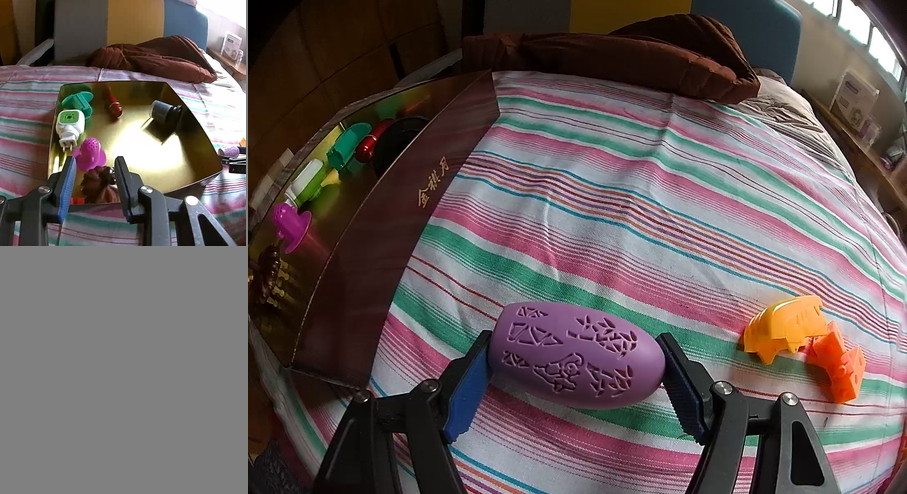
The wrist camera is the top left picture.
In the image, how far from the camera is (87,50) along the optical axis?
37.38 inches

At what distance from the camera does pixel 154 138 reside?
32.2 cm

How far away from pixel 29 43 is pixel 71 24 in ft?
2.023

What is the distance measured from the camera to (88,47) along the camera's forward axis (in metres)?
0.936

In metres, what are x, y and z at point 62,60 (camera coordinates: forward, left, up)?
(0.986, 0.422, 0.454)

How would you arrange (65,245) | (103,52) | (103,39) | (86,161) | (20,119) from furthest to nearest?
(103,39) → (103,52) → (20,119) → (86,161) → (65,245)

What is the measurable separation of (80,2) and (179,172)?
3.577ft

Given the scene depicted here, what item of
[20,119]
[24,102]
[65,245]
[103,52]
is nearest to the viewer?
[65,245]

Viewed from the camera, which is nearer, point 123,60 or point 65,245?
point 65,245

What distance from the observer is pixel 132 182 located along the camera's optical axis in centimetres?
8.8

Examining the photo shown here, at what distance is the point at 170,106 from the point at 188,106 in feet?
0.490

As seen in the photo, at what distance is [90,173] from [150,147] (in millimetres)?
145

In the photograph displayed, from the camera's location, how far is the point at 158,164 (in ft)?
0.914

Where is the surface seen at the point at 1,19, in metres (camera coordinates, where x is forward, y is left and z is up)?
(0.730, 0.935, 0.859)

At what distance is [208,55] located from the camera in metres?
1.169

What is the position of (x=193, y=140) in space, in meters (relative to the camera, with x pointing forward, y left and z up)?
(0.306, -0.154, -0.037)

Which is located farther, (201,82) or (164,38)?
(164,38)

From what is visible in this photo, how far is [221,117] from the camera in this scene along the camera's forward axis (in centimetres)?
42.7

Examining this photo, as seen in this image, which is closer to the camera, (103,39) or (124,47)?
(124,47)

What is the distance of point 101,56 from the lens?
0.513 m

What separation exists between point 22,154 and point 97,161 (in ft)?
0.509

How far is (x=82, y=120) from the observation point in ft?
0.888

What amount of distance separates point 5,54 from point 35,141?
1.193m
